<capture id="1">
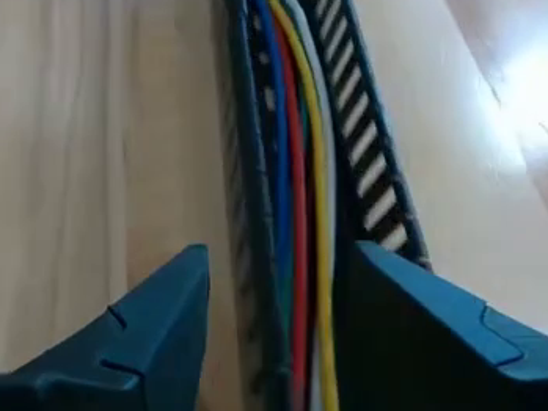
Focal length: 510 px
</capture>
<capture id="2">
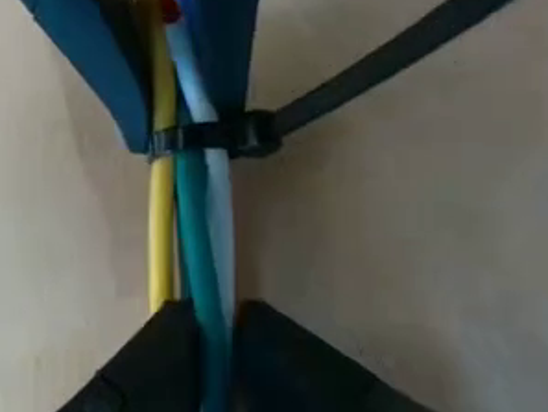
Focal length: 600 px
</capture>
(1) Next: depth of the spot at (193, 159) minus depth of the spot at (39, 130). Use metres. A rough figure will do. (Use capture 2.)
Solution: About -0.03 m.
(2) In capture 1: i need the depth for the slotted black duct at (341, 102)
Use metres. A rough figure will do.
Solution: About 0.21 m.
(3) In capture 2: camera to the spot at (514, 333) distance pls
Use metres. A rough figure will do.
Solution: About 0.11 m.
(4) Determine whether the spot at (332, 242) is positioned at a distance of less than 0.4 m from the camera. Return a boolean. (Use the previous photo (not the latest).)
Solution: True
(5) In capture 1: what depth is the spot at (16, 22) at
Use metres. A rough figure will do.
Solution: About 0.20 m.
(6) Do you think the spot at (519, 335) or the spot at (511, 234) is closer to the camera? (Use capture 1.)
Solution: The spot at (519, 335).
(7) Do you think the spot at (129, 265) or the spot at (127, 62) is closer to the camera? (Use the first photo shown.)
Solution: The spot at (129, 265).
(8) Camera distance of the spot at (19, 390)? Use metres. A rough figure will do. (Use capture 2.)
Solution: About 0.12 m.
